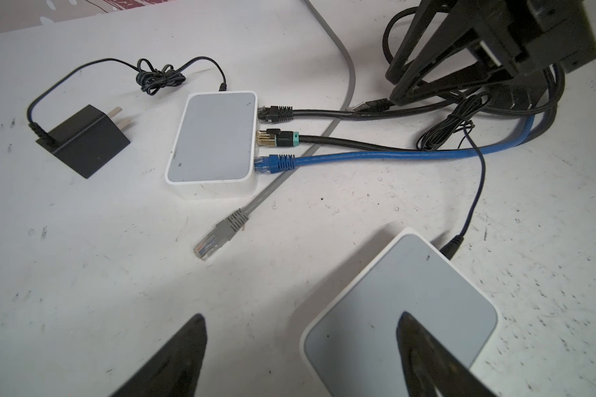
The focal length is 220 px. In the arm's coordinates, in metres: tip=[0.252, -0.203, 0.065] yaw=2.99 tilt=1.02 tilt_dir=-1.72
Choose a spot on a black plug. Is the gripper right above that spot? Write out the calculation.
Black plug: pixel (86, 140)
Where the gripper would land: (297, 331)
Offset right in the picture ≈ -0.177 m
Offset up in the picture ≈ 0.131 m
Picture right, in the arm's axes = (cos(yaw), sin(yaw)) = (cos(2.99), sin(2.99)) = (-0.989, 0.151)
Picture up, in the arm's axes = (-sin(yaw), cos(yaw)) = (-0.151, -0.989)
Move = offset right · picture right + offset up · picture up = -0.177 · (-0.989, 0.151) + 0.131 · (-0.151, -0.989) = (0.155, -0.156) m
Target = tip + move = (0.252, -0.203) + (0.155, -0.156) = (0.407, -0.359) m
Distance to move = √(0.155² + (-0.156)²) = 0.220 m
Lined up (within 0.02 m)? 0.220 ≥ 0.02, so no
